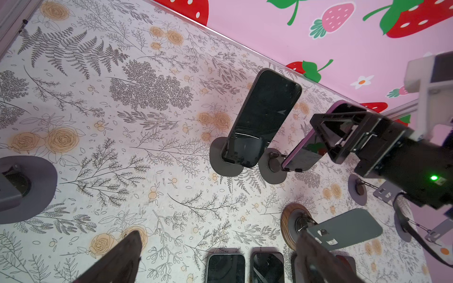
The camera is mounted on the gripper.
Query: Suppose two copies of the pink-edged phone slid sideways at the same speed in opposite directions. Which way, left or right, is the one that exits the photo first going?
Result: right
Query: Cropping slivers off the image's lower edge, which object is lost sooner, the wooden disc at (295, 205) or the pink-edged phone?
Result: the wooden disc
